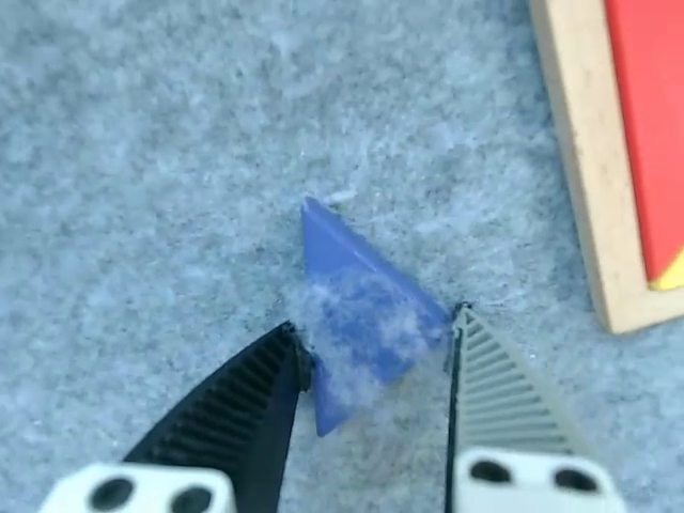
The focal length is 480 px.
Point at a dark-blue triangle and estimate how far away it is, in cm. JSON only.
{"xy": [363, 311], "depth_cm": 10.7}
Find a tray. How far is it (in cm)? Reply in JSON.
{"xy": [577, 182], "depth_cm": 9.6}
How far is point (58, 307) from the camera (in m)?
0.116
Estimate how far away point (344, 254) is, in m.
0.103
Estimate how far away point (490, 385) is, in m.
0.094
